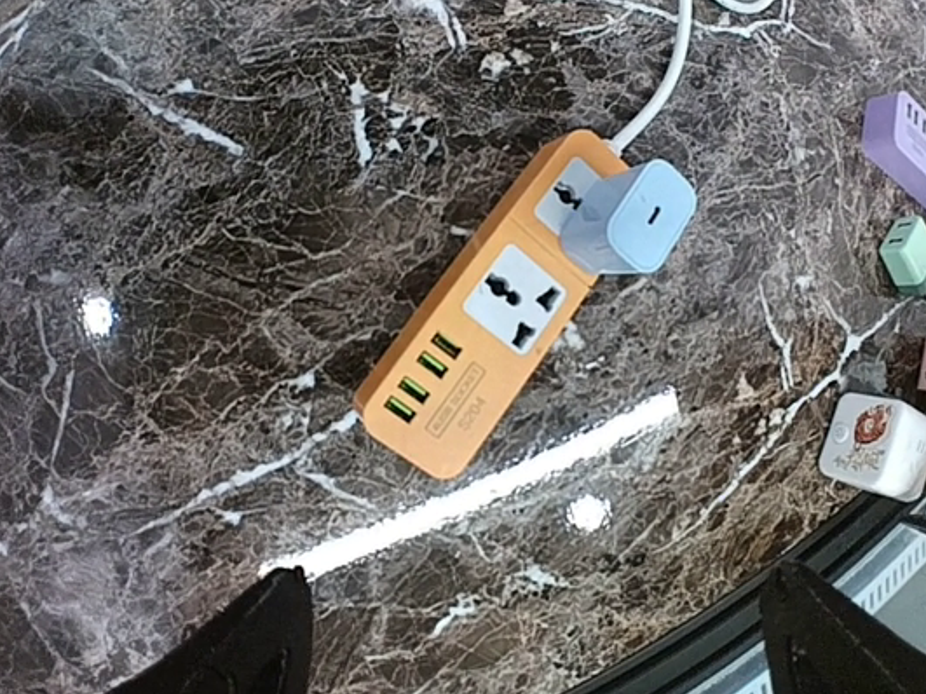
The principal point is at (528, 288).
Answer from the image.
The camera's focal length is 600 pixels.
1. How would the fingertips need to move, in cm along the camera axes x right, y down, z forward, to reach the purple power strip? Give x, y, z.
25.7, -15.5, 25.6
